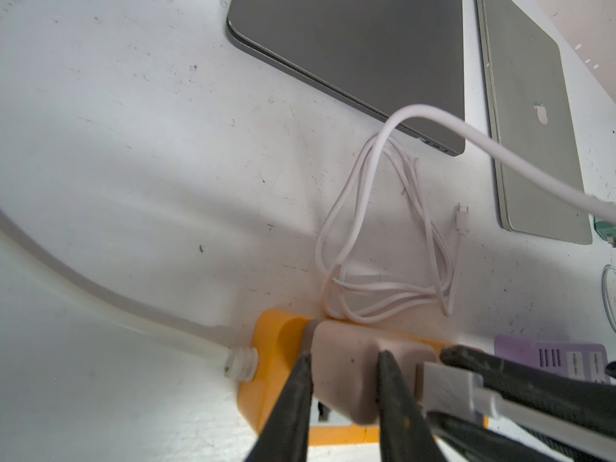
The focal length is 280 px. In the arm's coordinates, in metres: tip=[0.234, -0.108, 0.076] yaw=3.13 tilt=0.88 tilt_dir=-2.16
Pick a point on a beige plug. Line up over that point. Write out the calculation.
Beige plug: at (345, 378)
Where the gripper would land: (331, 360)
Offset right in the picture: about 0.003 m
Offset up in the picture: about -0.004 m
Picture right, in the arm's axes = (cos(yaw), sin(yaw)) = (cos(3.13), sin(3.13)) = (-1.000, 0.012)
Picture up, in the arm's axes = (-sin(yaw), cos(yaw)) = (-0.012, -1.000)
Move = offset right * picture right + offset up * picture up = 0.003 * (-1.000, 0.012) + (-0.004) * (-0.012, -1.000) = (-0.003, 0.004) m
New position = tip + move = (0.234, -0.108) + (-0.003, 0.004) = (0.231, -0.104) m
Distance to move = sqrt((-0.003)^2 + 0.004^2) = 0.005 m
Lined up before the move (within 0.02 m)? 0.005 < 0.02, so yes
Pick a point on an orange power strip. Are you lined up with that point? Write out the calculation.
Orange power strip: at (276, 338)
Where the gripper would land: (331, 360)
Offset right in the picture: about -0.006 m
Offset up in the picture: about 0.002 m
Picture right, in the arm's axes = (cos(yaw), sin(yaw)) = (cos(3.13), sin(3.13)) = (-1.000, 0.012)
Picture up, in the arm's axes = (-sin(yaw), cos(yaw)) = (-0.012, -1.000)
Move = offset right * picture right + offset up * picture up = -0.006 * (-1.000, 0.012) + 0.002 * (-0.012, -1.000) = (0.006, -0.002) m
New position = tip + move = (0.234, -0.108) + (0.006, -0.002) = (0.240, -0.110) m
Distance to move = sqrt(0.006^2 + (-0.002)^2) = 0.006 m
Lined up (within 0.02 m)? 0.006 < 0.02, so yes
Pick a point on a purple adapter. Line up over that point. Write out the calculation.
Purple adapter: at (549, 351)
Where the gripper would land: (331, 360)
Offset right in the picture: about 0.233 m
Offset up in the picture: about -0.031 m, ignoring height (the point only appears above the landing spot because of the viewpoint)
Picture right, in the arm's axes = (cos(yaw), sin(yaw)) = (cos(3.13), sin(3.13)) = (-1.000, 0.012)
Picture up, in the arm's axes = (-sin(yaw), cos(yaw)) = (-0.012, -1.000)
Move = offset right * picture right + offset up * picture up = 0.233 * (-1.000, 0.012) + (-0.031) * (-0.012, -1.000) = (-0.233, 0.034) m
New position = tip + move = (0.234, -0.108) + (-0.233, 0.034) = (0.001, -0.074) m
Distance to move = sqrt((-0.233)^2 + 0.034^2) = 0.235 m
Lined up before the move (within 0.02 m)? 0.235 >= 0.02, so no
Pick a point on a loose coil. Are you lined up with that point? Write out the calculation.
Loose coil: at (380, 265)
Where the gripper would land: (331, 360)
Offset right in the picture: about 0.076 m
Offset up in the picture: about 0.035 m
Picture right, in the arm's axes = (cos(yaw), sin(yaw)) = (cos(3.13), sin(3.13)) = (-1.000, 0.012)
Picture up, in the arm's axes = (-sin(yaw), cos(yaw)) = (-0.012, -1.000)
Move = offset right * picture right + offset up * picture up = 0.076 * (-1.000, 0.012) + 0.035 * (-0.012, -1.000) = (-0.076, -0.034) m
New position = tip + move = (0.234, -0.108) + (-0.076, -0.034) = (0.158, -0.142) m
Distance to move = sqrt((-0.076)^2 + (-0.034)^2) = 0.083 m
Lined up (within 0.02 m)? 0.083 >= 0.02, so no
